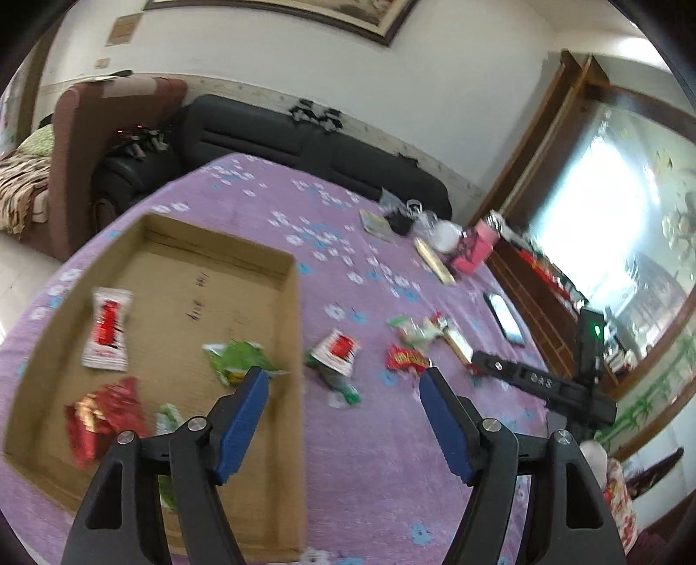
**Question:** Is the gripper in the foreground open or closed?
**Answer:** Open

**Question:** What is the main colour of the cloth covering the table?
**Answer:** The tablecloth is mainly purple.

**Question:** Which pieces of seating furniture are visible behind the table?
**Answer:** A black sofa and a brown upholstered seat

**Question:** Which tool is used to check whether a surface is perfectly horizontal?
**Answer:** A spirit level

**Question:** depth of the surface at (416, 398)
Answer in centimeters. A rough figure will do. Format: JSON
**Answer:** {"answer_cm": 28}

